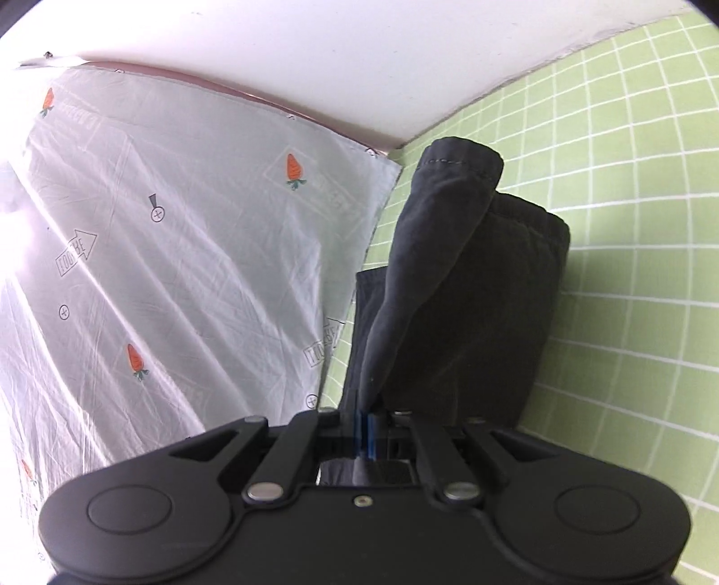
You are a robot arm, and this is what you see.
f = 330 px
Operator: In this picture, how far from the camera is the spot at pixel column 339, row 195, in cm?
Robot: roughly 62.0 centimeters
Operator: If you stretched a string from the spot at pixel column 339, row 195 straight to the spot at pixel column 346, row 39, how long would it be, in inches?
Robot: roughly 12.2 inches
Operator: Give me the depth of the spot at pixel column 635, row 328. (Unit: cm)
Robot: roughly 17.4 centimeters
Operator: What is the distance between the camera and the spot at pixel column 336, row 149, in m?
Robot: roughly 0.599 meters
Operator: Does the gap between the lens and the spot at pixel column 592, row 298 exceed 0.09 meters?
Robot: yep
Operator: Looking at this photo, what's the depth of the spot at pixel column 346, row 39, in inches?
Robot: roughly 14.1 inches
